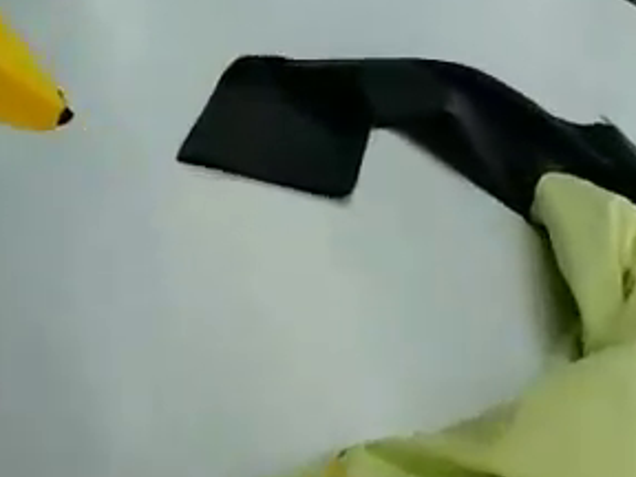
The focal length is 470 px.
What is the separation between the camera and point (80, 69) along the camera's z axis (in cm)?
28.3

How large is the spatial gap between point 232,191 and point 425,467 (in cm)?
14.1

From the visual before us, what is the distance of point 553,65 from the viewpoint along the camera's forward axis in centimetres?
35.7

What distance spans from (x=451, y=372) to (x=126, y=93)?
237 millimetres

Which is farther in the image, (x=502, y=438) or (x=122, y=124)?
(x=122, y=124)

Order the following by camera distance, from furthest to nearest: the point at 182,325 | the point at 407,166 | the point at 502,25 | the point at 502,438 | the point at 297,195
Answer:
the point at 502,25 → the point at 407,166 → the point at 297,195 → the point at 182,325 → the point at 502,438

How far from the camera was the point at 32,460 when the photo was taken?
0.384ft

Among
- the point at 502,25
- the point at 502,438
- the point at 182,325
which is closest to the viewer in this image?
the point at 502,438

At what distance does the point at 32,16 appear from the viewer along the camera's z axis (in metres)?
0.368

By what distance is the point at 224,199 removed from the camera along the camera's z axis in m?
0.203

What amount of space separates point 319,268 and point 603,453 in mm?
126

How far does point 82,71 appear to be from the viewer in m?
0.281

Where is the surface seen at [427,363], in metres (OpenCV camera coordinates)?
(0.040, 0.043, 0.159)

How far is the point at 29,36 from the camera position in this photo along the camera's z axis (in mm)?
332

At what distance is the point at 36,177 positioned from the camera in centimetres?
20.6

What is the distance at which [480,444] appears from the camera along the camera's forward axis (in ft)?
0.409

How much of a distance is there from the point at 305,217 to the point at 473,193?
88 millimetres

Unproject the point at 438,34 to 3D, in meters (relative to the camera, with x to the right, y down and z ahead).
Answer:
(0.106, -0.172, 0.359)

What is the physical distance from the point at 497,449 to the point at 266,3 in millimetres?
382

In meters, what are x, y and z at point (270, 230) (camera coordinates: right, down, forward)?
(-0.020, -0.003, 0.194)

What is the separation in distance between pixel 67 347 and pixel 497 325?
164mm

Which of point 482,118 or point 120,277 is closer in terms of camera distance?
point 120,277
